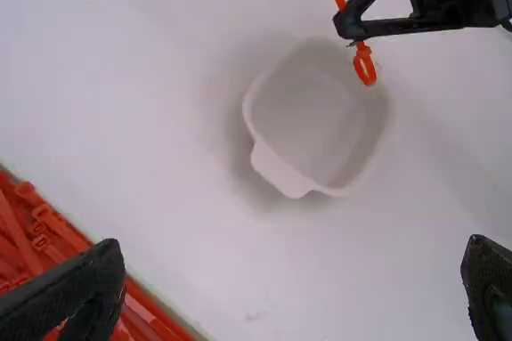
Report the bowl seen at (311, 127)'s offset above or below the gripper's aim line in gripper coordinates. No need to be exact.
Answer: It's 10 cm down.
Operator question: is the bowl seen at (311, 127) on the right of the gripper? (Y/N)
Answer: Y
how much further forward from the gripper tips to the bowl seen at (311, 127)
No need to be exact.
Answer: Something like 28 cm.
